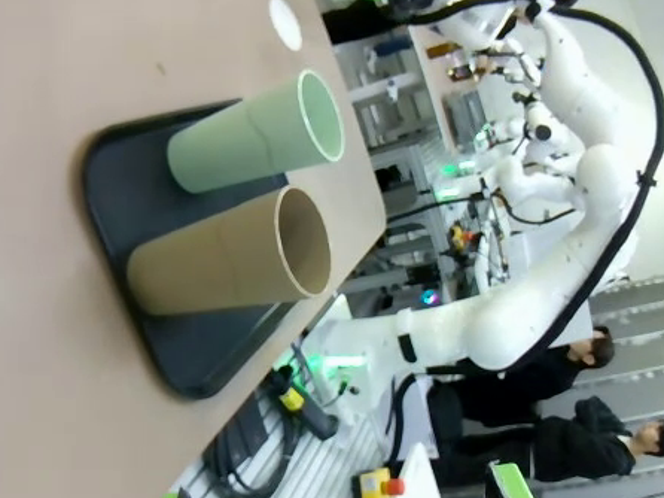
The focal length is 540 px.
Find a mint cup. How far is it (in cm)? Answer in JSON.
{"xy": [255, 145], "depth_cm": 44.3}
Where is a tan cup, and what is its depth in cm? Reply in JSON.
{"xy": [228, 257], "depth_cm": 37.0}
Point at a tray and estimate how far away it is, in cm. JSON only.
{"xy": [128, 182], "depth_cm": 43.4}
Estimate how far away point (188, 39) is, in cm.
53.1
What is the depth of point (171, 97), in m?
0.500
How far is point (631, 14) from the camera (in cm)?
343.3
